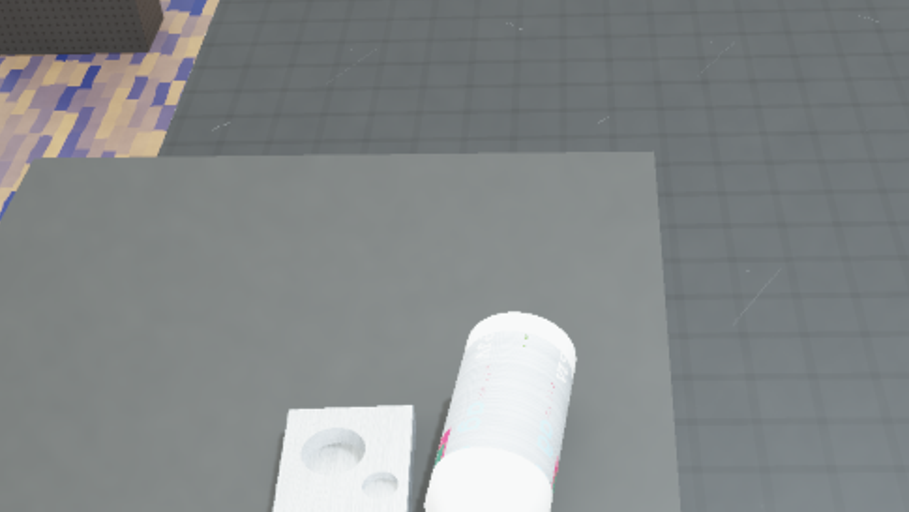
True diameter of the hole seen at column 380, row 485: 1.9cm
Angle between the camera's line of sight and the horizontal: 38°
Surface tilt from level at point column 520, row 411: 22°
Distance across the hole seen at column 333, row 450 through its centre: 3.5cm
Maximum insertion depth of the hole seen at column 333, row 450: 1.2cm
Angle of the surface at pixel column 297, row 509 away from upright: 89°
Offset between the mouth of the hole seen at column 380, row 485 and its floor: 0.6cm
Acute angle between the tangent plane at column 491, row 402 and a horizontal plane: 7°
